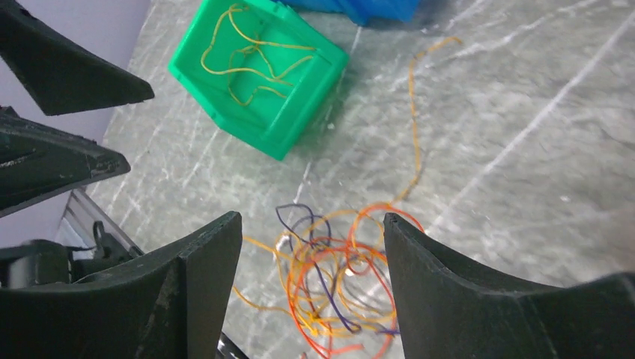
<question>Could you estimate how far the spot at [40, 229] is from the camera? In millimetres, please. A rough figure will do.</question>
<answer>638</answer>
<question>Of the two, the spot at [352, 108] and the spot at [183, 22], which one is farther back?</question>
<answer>spot at [183, 22]</answer>
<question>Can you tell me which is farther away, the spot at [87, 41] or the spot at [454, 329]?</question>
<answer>spot at [87, 41]</answer>
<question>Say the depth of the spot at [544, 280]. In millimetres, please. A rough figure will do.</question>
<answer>211</answer>
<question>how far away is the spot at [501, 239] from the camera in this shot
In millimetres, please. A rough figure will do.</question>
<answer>229</answer>
